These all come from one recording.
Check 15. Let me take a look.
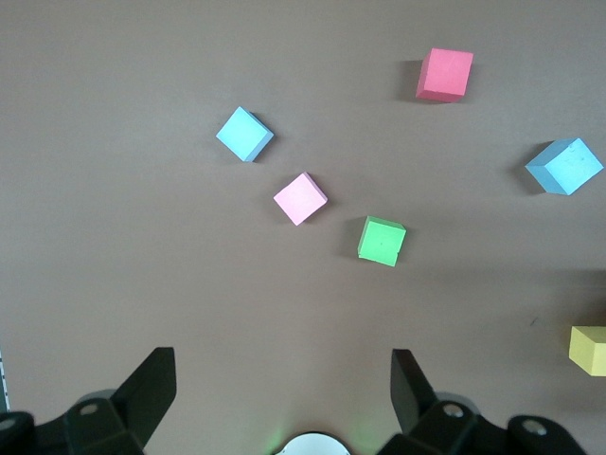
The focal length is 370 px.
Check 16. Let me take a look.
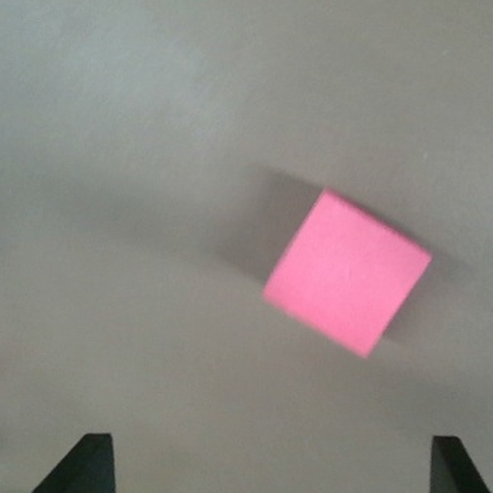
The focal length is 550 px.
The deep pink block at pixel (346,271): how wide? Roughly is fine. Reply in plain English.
roughly 6cm
